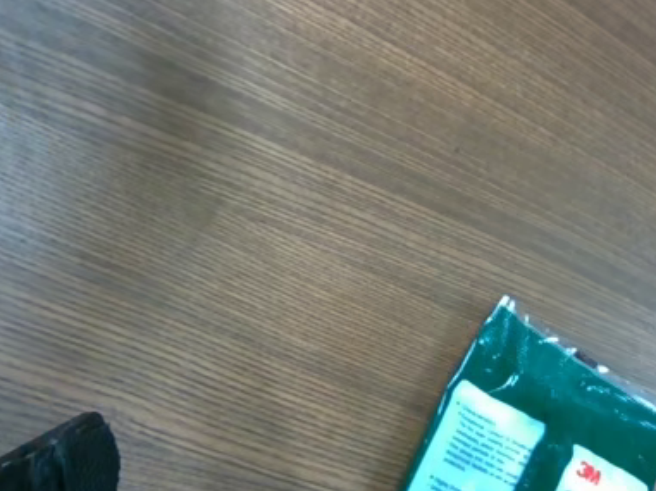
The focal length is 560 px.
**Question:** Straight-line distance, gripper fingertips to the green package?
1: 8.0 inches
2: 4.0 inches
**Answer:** 1

